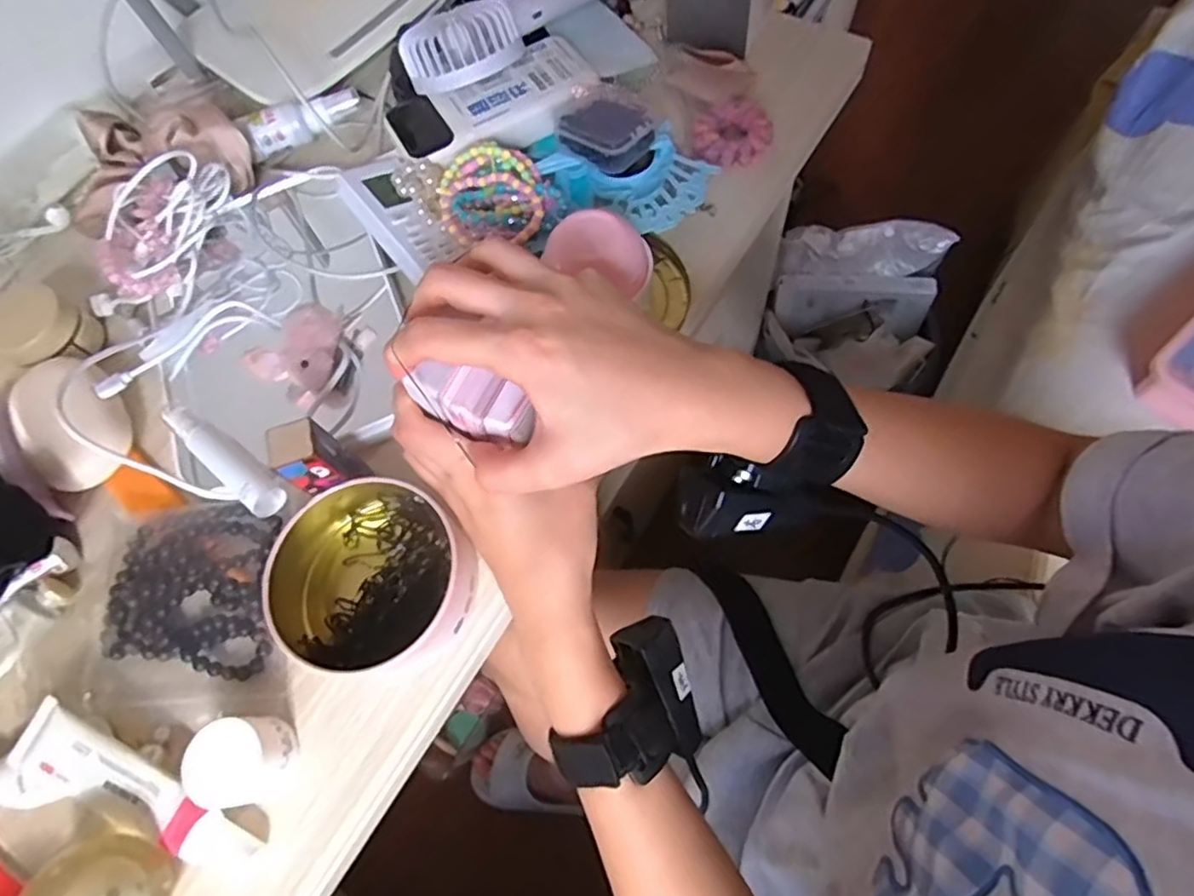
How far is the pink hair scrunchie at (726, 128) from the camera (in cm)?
44.5
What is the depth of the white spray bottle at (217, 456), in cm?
36.6
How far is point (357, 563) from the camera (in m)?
0.315
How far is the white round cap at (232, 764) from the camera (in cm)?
30.9
